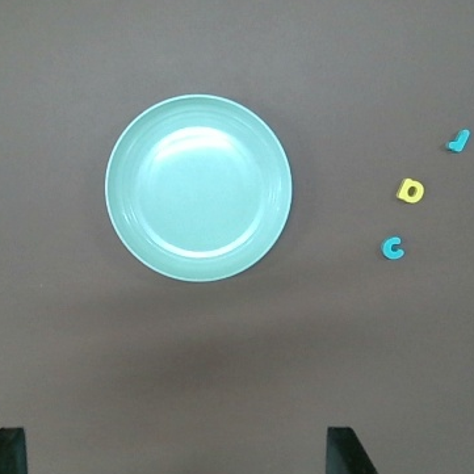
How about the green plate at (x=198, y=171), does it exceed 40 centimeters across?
no
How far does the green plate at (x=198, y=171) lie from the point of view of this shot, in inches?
21.8 inches
